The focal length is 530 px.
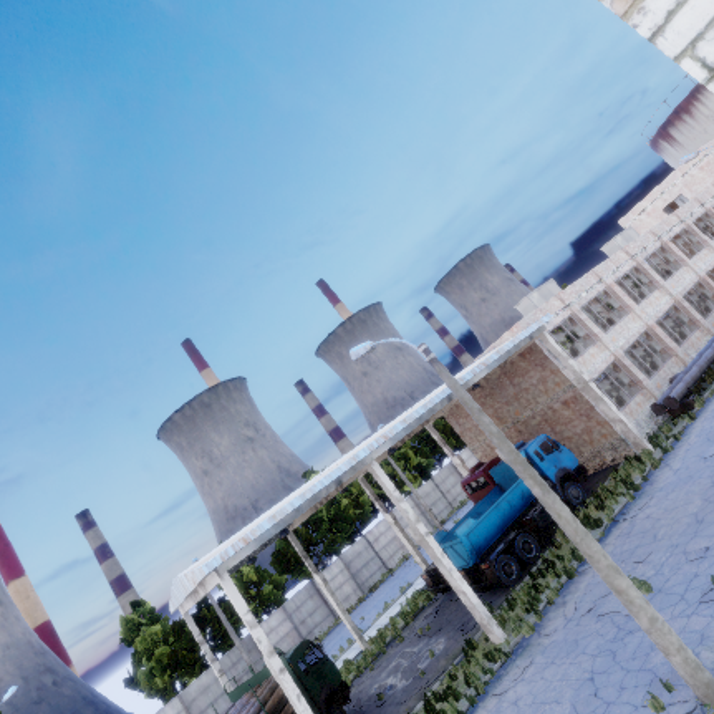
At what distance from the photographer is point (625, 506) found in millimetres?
23673

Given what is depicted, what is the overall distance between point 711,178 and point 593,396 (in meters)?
37.4

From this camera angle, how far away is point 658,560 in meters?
17.7

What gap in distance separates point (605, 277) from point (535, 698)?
26.9 meters

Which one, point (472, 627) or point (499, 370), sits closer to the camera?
point (472, 627)

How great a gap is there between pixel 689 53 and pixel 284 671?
18345 millimetres

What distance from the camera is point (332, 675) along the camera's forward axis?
915 inches

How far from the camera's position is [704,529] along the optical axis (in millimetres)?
17458

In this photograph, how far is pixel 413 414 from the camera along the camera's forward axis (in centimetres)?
2250

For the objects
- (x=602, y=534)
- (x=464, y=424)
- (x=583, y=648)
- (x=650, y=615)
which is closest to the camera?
(x=650, y=615)

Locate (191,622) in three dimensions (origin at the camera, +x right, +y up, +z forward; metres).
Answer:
(-8.74, -13.71, 28.06)

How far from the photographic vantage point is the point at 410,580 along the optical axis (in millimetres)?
39309

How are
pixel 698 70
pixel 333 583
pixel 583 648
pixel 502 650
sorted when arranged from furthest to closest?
1. pixel 333 583
2. pixel 502 650
3. pixel 583 648
4. pixel 698 70

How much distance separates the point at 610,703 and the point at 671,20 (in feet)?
47.9

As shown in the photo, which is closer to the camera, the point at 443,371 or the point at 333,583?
the point at 443,371

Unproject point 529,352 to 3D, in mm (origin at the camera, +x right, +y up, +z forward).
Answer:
(9635, 400, 30844)

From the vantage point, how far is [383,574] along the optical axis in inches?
1819

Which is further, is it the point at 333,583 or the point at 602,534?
the point at 333,583

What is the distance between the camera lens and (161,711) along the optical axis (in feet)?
120

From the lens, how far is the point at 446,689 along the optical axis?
19081 millimetres

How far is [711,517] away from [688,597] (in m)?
3.98

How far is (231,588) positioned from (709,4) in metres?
18.2

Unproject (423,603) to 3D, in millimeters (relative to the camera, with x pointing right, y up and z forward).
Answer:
(3549, -13632, 30871)
